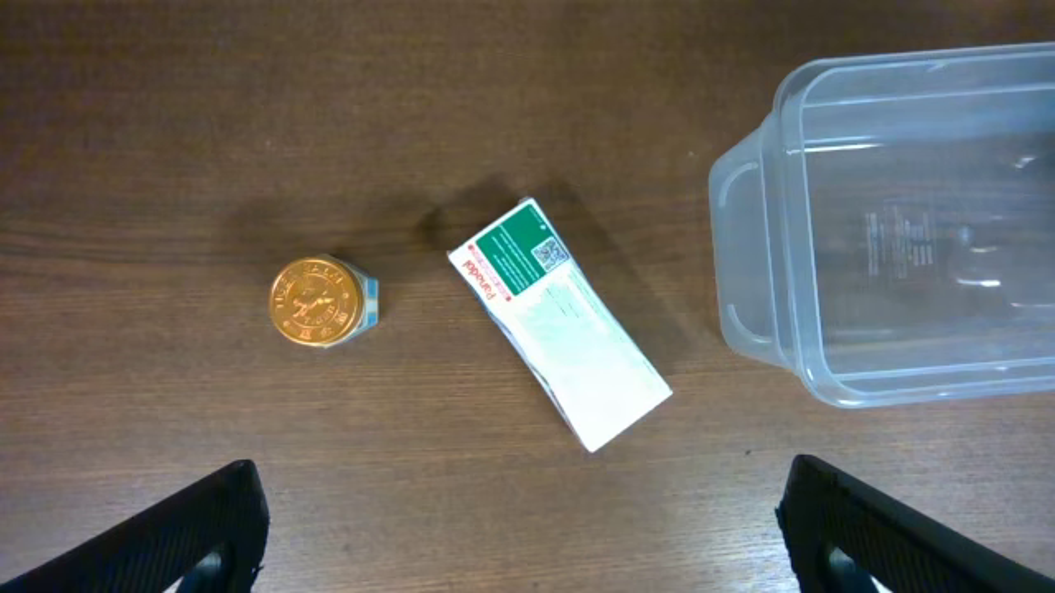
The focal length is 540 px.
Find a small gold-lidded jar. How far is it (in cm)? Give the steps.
Position in the image: (323, 290)
Edge pixels: (323, 256), (323, 346)
Apparent size = 346 − 256 = 90 px
Real size ≈ 4.0 cm
Distance from the camera = focal length × real size / apparent size = 540 × 4.0 / 90 = 24.0 cm
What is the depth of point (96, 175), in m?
0.277
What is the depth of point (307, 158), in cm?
28.5
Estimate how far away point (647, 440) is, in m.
0.297
